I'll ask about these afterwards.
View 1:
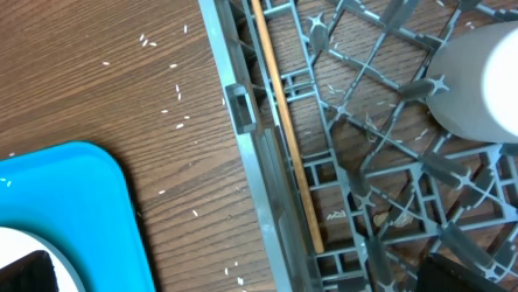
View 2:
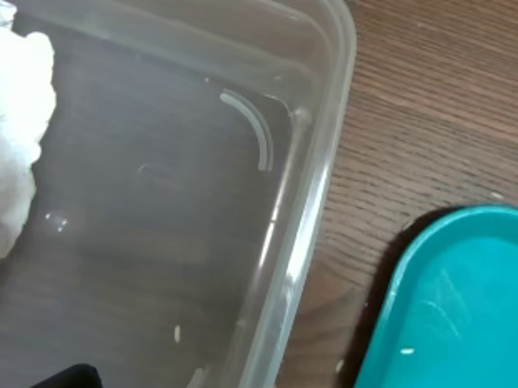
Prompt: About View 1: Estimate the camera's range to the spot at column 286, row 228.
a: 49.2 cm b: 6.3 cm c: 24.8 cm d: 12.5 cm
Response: c: 24.8 cm

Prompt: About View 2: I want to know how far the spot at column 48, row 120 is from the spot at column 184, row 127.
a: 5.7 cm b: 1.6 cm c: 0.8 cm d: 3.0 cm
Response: a: 5.7 cm

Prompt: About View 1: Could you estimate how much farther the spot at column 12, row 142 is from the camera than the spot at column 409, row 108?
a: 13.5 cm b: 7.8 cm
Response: b: 7.8 cm

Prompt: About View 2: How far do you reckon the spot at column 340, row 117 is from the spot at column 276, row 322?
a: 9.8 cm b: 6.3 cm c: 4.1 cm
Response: a: 9.8 cm

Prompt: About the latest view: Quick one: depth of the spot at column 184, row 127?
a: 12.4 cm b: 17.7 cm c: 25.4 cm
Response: c: 25.4 cm

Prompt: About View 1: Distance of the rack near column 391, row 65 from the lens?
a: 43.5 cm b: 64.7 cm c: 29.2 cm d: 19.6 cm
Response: c: 29.2 cm

